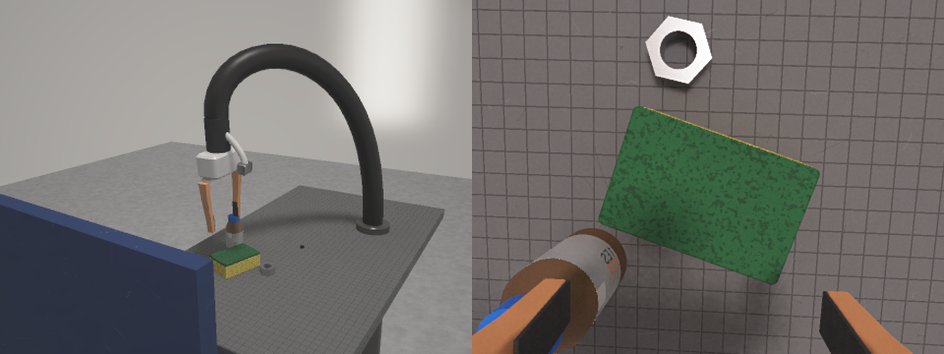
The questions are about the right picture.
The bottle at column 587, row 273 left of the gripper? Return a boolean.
true

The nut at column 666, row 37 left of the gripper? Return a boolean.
true

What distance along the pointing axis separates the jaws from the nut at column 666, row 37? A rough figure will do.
0.09m

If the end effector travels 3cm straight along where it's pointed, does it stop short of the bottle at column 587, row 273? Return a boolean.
true

